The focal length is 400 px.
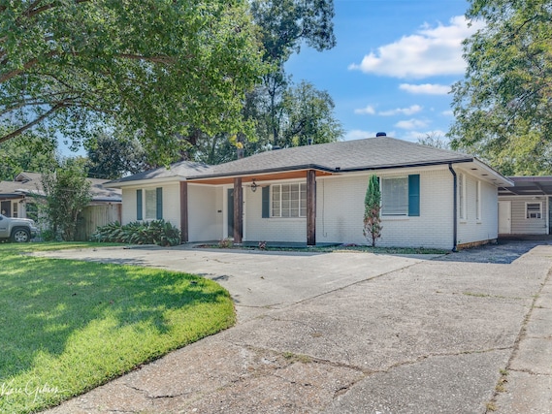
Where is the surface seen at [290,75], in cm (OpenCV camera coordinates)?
(113, -1020, 3101)

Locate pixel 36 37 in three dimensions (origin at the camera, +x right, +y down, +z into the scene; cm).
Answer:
(-403, -286, 685)

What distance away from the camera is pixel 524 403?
101 inches

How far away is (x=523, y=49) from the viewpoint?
15991mm

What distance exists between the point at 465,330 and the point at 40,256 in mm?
10377

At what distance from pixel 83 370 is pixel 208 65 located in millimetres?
6511

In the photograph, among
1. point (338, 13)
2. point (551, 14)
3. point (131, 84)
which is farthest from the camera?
point (338, 13)

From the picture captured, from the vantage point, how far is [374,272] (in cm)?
780

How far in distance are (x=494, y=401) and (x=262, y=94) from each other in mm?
29645

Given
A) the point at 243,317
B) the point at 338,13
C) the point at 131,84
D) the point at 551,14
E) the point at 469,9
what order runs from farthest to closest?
1. the point at 338,13
2. the point at 469,9
3. the point at 551,14
4. the point at 131,84
5. the point at 243,317

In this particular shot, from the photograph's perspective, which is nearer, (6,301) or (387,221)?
(6,301)

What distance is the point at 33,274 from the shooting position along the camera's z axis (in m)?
7.22

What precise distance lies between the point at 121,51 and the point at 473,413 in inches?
325

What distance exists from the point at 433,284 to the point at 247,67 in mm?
5535

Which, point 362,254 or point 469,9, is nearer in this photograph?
point 362,254

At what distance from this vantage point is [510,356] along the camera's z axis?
11.0 feet

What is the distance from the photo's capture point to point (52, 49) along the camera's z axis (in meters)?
7.98

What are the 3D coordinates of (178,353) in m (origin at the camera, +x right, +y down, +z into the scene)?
(-0.88, 1.32, 3.65)

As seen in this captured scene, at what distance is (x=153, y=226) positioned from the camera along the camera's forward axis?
633 inches

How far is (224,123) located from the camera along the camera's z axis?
910 centimetres

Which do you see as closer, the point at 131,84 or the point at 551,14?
the point at 131,84

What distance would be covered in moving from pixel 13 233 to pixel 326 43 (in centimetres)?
2314

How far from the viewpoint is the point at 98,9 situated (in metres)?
8.14
